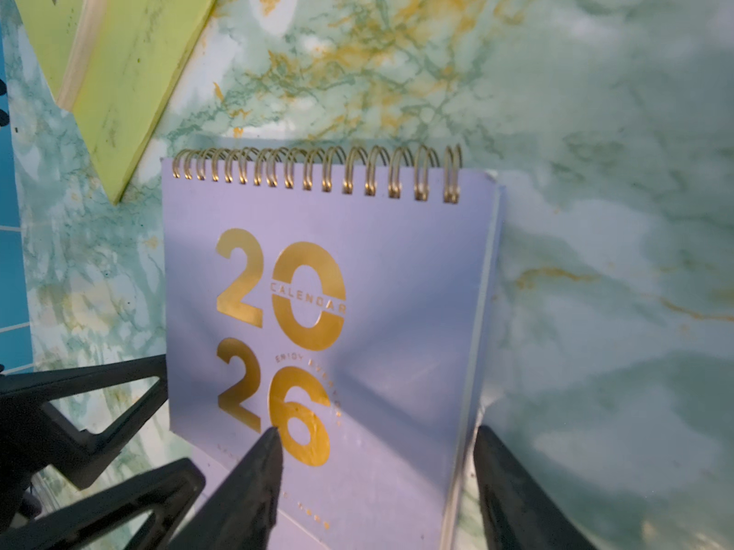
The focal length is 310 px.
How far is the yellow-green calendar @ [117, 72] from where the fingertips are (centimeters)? 23.5
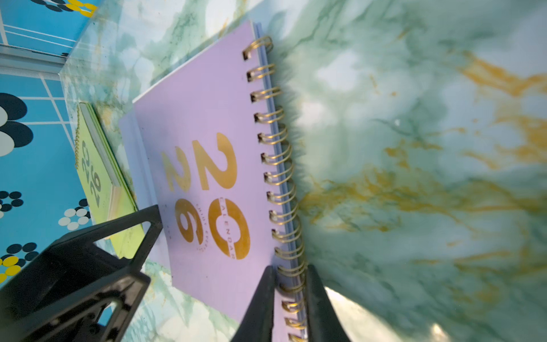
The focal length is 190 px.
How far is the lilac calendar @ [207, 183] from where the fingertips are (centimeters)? 6.8
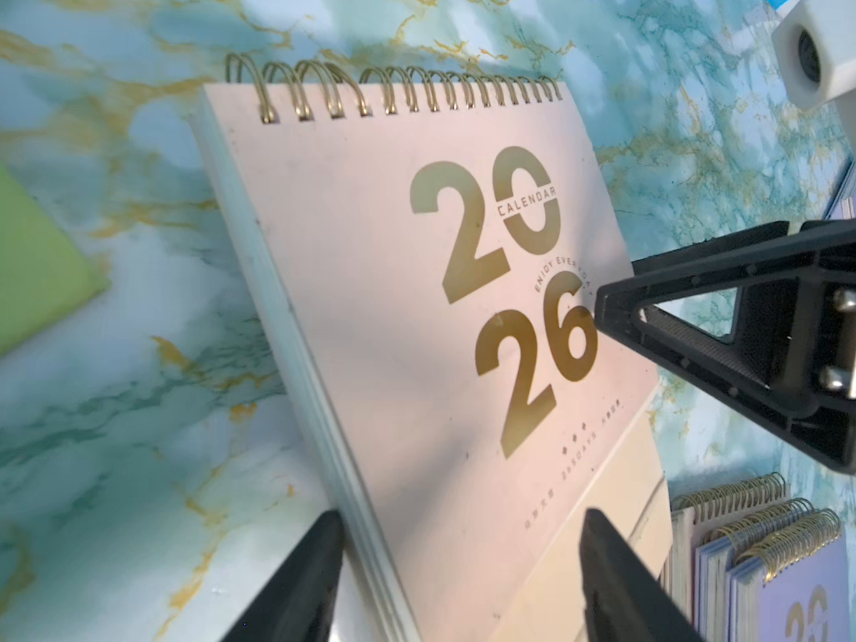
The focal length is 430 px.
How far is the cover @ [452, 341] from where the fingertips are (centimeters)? 4.5
